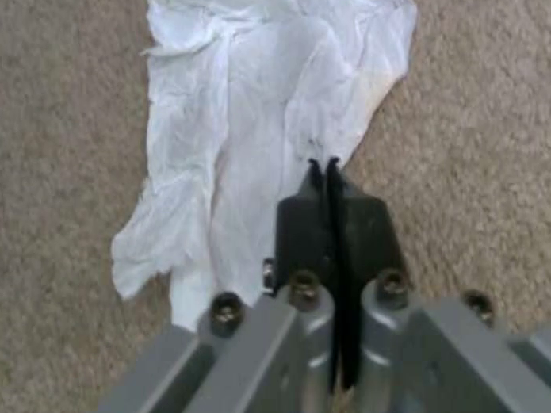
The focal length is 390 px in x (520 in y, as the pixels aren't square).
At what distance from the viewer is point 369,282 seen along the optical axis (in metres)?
0.094

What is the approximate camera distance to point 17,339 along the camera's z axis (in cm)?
14.1

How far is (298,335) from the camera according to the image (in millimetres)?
83

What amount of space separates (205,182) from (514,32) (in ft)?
0.399

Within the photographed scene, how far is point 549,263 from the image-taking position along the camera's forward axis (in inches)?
4.65

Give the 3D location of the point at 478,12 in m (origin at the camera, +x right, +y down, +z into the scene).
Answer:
(0.078, -0.056, 0.142)

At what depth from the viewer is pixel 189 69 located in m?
0.150

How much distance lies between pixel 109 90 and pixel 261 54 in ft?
0.212

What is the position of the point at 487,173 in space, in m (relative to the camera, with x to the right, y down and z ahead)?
(0.072, -0.009, 0.128)

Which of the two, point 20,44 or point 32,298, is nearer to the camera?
point 32,298

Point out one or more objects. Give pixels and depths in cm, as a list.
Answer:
- crumpled white tissue (257, 94): 14.3 cm

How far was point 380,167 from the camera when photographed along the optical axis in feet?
0.438

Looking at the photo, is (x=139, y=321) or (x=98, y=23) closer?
(x=139, y=321)

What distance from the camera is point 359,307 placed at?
0.316ft

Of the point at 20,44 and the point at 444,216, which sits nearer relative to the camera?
the point at 444,216

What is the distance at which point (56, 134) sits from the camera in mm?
158

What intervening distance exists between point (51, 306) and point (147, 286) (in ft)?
0.121
